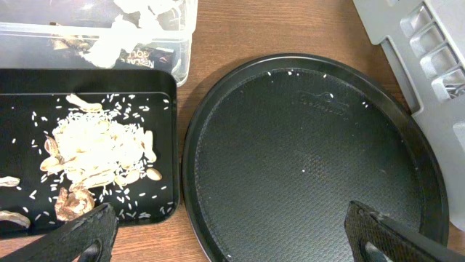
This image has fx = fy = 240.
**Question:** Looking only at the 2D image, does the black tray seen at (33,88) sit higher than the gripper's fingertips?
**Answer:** Yes.

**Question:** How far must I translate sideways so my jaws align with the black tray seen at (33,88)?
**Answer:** Roughly 25.4 centimetres to the left for the black tray seen at (33,88).

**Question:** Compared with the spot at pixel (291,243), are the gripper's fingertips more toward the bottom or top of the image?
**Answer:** The gripper's fingertips are closer to the top edge than the spot at pixel (291,243).

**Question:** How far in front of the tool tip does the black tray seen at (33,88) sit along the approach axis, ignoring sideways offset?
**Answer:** About 21.9 centimetres, forward only.

